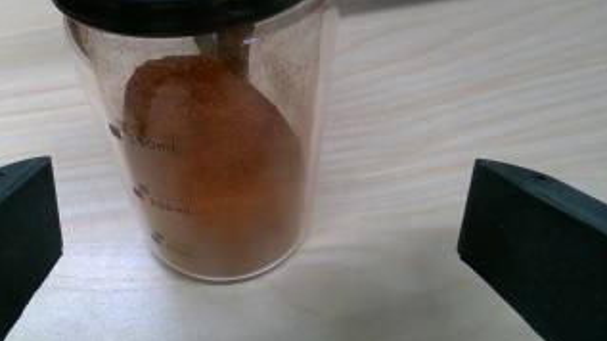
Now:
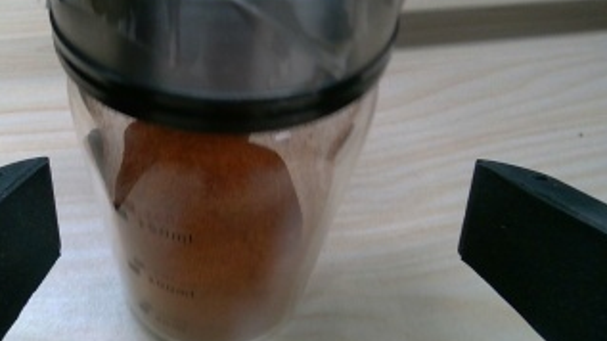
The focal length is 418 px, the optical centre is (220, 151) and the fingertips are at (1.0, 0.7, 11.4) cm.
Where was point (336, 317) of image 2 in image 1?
[342, 249]
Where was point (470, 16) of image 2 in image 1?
out of view
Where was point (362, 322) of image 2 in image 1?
[368, 254]
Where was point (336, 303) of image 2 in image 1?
[343, 238]
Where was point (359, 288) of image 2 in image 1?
[366, 224]
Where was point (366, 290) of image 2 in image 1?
[373, 225]
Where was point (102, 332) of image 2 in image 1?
[125, 269]
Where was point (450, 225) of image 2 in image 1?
[463, 163]
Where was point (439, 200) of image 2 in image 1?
[451, 141]
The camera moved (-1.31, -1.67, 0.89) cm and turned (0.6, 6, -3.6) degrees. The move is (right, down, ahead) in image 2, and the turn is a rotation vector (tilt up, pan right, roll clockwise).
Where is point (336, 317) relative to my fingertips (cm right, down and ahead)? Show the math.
In image 1: (342, 249)
Lens distortion: small
With the camera's turn undone = (342, 249) rotated by (-0.6, -6, 3.6) degrees = (290, 257)
Shift in y = 257 - 317 = -60 px
Pixels from centre = 257 - 151 = 106 px
Depth = (focal length * move down - pixels from centre * move ahead) / shift = (418 * (-1.67) - 106 * 0.89) / (-60) = (-698.06 - 94.34) / (-60) = -792.4 / (-60) = 13.2 cm
Right of the camera = (x - centre x) * depth / focal length = (336 - 220) * 13.2 / 418 = 3.7 cm
Down from the camera = (y - centre y) * depth / focal length = (317 - 151) * 13.2 / 418 = 5.2 cm
Offset = (right, down, depth) - fingertips = (3.7, 5.2, 13.2) - (1.0, 0.7, 11.4) = (2.7, 4.5, 1.8) cm
Would closing now pinch that exact spot? no
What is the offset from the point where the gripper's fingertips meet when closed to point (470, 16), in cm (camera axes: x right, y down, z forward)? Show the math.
In image 1: out of view, so can't triangulate
Depth by eye ~ 28.1 cm
Right of the camera ~ 17.0 cm
Down from the camera ~ -9.2 cm
Offset = (right, down, depth) - fingertips = (17.0, -9.2, 28.1) - (1.0, 0.7, 11.4) = (16.0, -9.9, 16.7) cm
Would closing now pinch that exact spot? no
